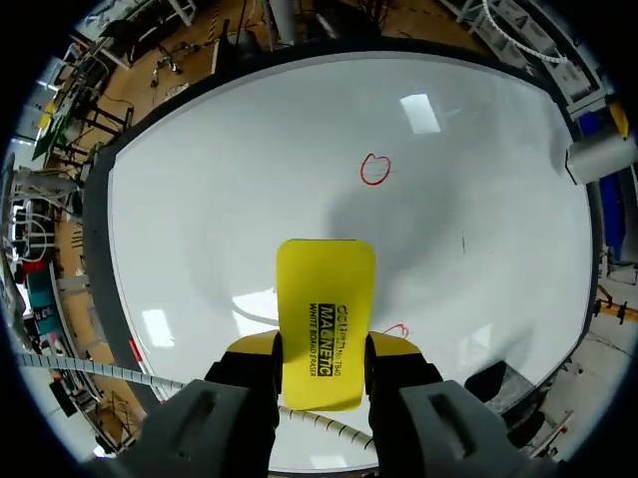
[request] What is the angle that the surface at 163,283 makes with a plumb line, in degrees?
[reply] 90
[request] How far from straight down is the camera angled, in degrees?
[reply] 4
